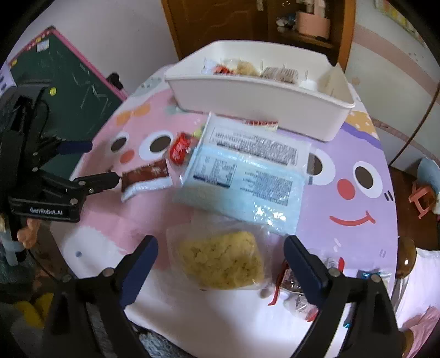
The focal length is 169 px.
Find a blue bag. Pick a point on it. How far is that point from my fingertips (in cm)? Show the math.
Where the fingertips would meet: pixel (222, 236), depth: about 12.9 cm
Blue bag: pixel (242, 176), depth: about 18.4 cm
Ahead = object depth - fingertip depth = 18.4 - 12.9 = 5.5 cm
Right of the fingertips: about 2.3 cm
Down from the fingertips: about -5.1 cm
Distance = sqrt(ahead^2 + right^2 + down^2) = sqrt(5.5^2 + 2.3^2 + (-5.1)^2) = 7.8 cm
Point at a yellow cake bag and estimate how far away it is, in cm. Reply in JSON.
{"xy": [222, 261], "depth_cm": 14.6}
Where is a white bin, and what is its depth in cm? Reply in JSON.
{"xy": [261, 96], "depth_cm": 20.7}
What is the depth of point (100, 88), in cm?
47.2
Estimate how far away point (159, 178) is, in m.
0.230
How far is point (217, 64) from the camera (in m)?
0.260
